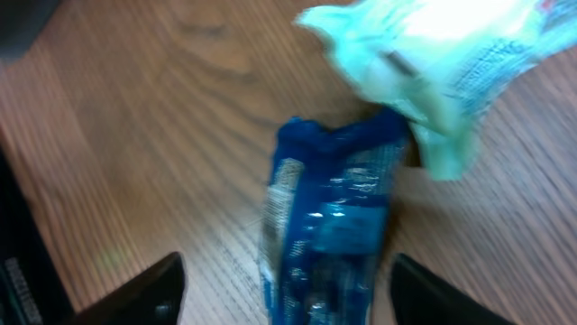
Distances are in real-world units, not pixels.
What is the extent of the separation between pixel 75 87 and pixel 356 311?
0.716 feet

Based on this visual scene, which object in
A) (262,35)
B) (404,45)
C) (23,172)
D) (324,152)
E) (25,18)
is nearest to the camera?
(404,45)

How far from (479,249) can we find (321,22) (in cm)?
10.7

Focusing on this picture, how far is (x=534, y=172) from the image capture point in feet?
0.355

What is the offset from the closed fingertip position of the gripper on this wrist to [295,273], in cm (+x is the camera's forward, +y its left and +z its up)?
(1.1, -0.4, -0.6)

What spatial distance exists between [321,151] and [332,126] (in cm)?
2.7

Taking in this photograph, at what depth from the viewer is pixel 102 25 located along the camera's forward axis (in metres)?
0.185

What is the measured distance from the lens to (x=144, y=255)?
181 mm

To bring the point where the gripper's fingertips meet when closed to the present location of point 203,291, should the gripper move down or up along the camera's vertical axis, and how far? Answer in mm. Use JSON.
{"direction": "down", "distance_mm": 39}

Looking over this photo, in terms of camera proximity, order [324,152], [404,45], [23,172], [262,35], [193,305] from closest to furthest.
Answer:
1. [404,45]
2. [324,152]
3. [262,35]
4. [193,305]
5. [23,172]

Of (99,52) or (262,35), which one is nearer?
(262,35)

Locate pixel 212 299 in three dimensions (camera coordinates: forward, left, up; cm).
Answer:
(16.3, 4.1, -7.7)

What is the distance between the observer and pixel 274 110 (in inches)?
5.70

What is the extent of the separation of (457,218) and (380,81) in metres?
0.066

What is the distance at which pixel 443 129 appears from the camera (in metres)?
0.097

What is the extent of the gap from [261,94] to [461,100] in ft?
0.295

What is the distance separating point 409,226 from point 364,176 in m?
0.041

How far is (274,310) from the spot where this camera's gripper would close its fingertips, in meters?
0.030

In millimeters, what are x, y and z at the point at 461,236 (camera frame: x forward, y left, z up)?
(118, -71, -30)

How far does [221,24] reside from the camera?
0.153m

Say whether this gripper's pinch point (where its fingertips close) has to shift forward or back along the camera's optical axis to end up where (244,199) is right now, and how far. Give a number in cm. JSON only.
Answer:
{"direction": "forward", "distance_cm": 5.9}

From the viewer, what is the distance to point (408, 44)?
0.086m

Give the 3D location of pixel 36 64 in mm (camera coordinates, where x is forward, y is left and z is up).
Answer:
(209, 180, 70)

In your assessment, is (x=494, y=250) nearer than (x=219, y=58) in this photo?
Yes

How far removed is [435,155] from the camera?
0.104m

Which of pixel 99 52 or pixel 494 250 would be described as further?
pixel 99 52

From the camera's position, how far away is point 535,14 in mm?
73
